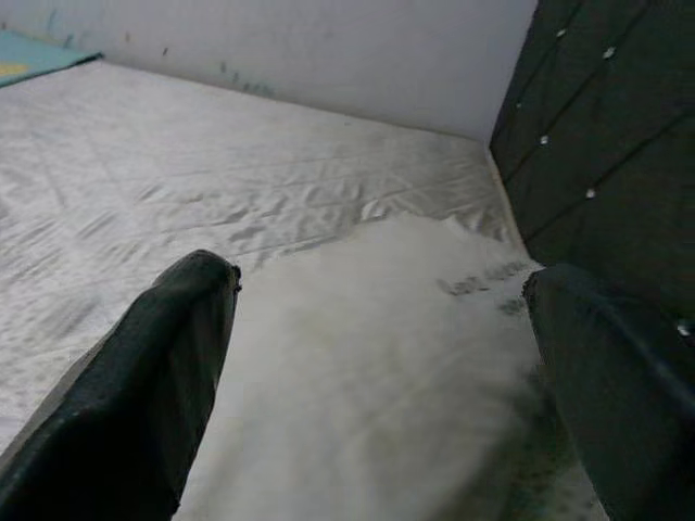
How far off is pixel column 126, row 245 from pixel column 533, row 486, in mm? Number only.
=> 597
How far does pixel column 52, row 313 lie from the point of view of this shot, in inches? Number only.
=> 21
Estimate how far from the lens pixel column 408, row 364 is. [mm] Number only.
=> 344
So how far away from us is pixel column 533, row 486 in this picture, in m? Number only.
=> 0.44
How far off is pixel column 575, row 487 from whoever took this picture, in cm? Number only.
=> 44
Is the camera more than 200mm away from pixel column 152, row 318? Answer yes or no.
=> no
